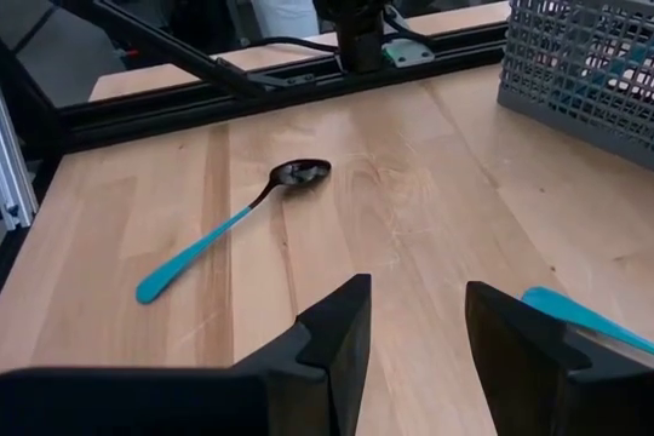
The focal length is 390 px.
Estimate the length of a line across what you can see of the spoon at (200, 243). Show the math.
True span: about 18.5 cm
Opposite edges: (137, 289), (317, 160)
Apparent span = sqrt((317 - 137)^2 + (289 - 160)^2) = 221 px
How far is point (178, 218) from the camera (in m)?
0.35
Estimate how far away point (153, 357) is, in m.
0.27
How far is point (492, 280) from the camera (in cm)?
28.9
